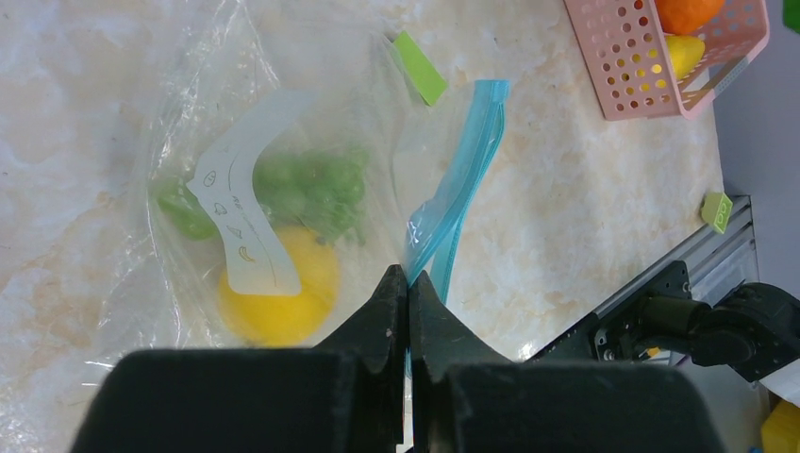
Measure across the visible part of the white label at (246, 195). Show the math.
Actual span ≈ 12.1 cm
Edge pixels: (239, 292), (254, 107)
Apparent span = √((254 - 239)² + (292 - 107)²) = 186 px
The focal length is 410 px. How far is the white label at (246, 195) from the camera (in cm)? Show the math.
Depth = focal length × actual span / apparent span = 410 × 12.1 / 186 = 26.7 cm
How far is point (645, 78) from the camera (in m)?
0.389
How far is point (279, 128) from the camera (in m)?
0.276
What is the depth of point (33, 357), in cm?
22.0
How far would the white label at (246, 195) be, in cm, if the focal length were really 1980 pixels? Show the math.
Depth = focal length × actual span / apparent span = 1980 × 12.1 / 186 = 128.8 cm
